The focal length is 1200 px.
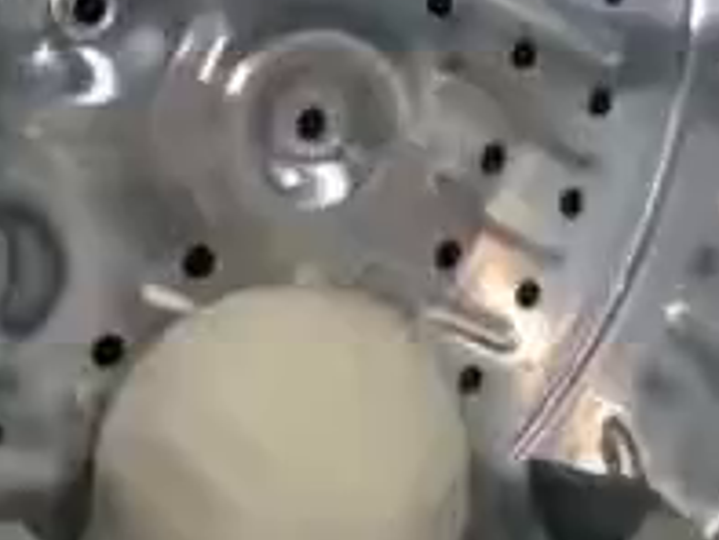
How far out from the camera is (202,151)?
0.22 metres

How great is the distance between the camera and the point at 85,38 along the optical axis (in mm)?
207

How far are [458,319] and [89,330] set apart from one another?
0.266 feet

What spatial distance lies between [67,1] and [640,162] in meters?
0.13

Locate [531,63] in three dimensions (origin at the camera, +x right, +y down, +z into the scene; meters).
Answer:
(0.036, -0.044, 0.258)

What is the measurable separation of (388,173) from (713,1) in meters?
0.08

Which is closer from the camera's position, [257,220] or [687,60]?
[257,220]

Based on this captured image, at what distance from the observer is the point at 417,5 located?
0.24m

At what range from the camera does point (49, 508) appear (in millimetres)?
224

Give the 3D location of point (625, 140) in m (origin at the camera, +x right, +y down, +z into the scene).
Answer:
(0.058, -0.029, 0.268)

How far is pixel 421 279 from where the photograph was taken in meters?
0.25

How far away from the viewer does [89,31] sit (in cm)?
20.7

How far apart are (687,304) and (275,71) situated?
0.10m

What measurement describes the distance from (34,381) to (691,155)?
14.8 cm

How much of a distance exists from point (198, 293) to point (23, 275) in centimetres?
3.5

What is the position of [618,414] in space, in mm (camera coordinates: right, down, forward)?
(53, 30, 255)

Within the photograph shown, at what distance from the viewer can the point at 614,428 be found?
9.99 inches

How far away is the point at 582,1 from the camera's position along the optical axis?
258 millimetres

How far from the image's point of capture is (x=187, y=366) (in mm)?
210

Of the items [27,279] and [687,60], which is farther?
[687,60]
